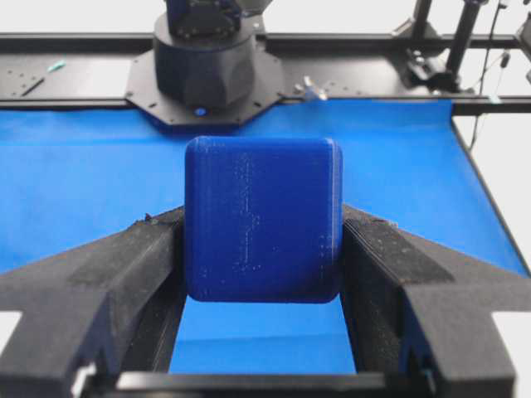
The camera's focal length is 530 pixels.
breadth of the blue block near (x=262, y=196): 3.8 centimeters
